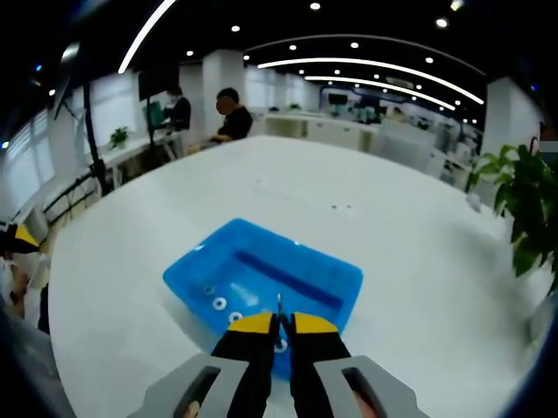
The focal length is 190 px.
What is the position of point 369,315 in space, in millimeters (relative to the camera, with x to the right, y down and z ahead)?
(101, 109, 176)

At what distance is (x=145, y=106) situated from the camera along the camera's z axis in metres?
1.20

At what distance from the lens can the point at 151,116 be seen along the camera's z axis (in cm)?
120.8

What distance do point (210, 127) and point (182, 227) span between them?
4.05 meters

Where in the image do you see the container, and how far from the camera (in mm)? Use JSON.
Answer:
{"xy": [336, 276], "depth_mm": 180}

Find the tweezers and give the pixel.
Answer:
[279,304]

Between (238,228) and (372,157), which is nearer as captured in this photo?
(238,228)

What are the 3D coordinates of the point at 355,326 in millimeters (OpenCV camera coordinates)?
(80, 115, 167)

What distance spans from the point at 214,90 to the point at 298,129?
1.96 meters

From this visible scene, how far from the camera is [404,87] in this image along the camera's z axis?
9.906 ft

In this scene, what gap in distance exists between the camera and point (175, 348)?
13.6 centimetres

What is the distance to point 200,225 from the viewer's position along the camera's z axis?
308 mm

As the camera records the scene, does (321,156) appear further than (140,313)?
Yes

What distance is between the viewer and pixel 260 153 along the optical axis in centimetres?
67.1

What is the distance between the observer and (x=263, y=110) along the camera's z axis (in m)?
4.66

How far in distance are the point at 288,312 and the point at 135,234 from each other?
0.32 meters

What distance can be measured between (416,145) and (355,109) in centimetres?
439.8

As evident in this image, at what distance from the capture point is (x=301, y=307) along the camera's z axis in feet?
0.62

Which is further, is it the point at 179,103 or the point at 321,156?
the point at 179,103
